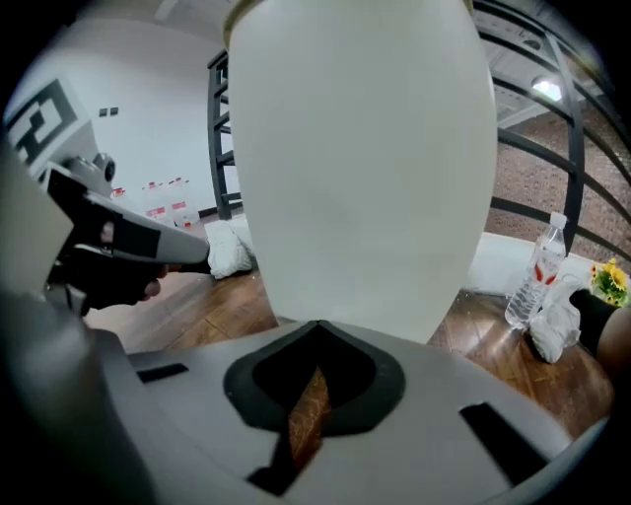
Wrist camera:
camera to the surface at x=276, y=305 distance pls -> 0.138m
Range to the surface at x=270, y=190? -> 0.091m
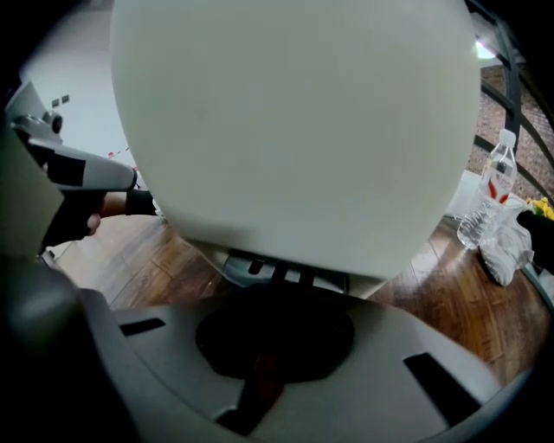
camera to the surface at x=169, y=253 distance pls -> 0.209m
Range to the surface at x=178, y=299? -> 0.136m
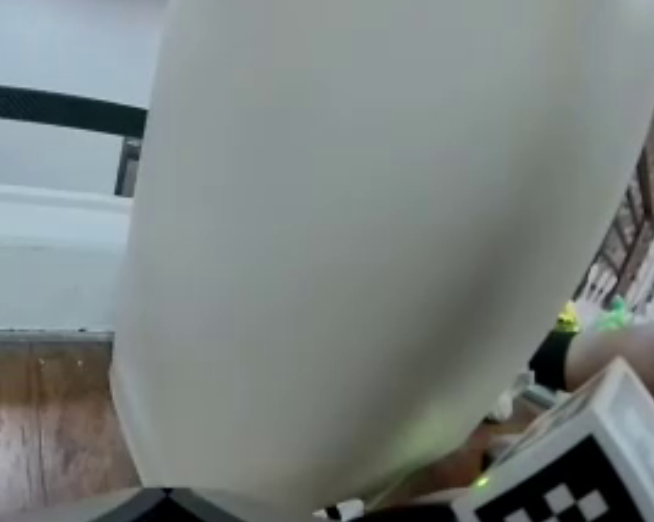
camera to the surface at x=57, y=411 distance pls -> 0.202m
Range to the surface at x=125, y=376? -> 0.218m
